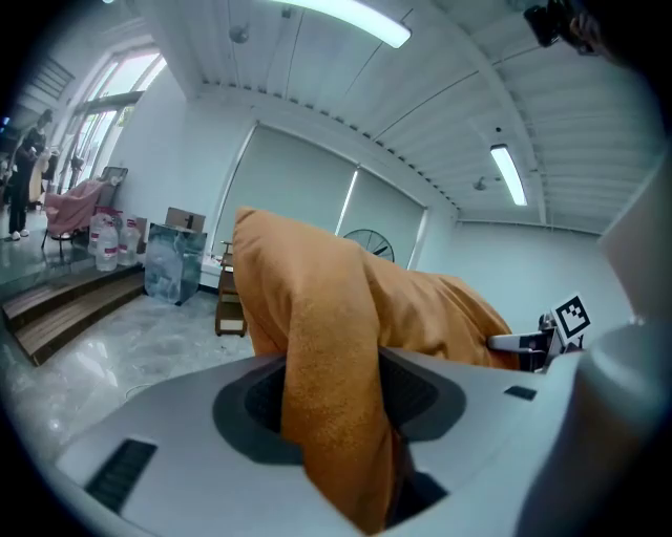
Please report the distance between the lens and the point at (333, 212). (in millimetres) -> Approximately 2475 mm
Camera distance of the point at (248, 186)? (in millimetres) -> Approximately 1953 mm
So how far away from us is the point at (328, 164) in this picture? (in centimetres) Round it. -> Approximately 226 cm
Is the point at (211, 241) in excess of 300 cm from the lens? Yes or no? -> No
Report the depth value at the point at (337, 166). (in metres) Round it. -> Approximately 2.32 m
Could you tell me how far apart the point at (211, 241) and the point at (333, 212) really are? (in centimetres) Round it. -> Approximately 190 cm
